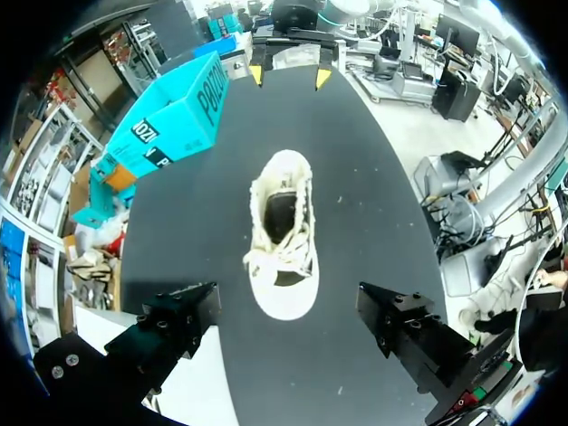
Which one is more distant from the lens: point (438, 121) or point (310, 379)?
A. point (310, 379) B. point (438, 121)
B.
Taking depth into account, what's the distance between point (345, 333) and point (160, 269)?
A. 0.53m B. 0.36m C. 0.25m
B.
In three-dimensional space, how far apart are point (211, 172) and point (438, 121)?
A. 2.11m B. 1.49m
A.
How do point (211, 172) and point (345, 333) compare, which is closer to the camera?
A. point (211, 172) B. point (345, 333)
B.
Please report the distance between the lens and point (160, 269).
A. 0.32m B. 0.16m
A.
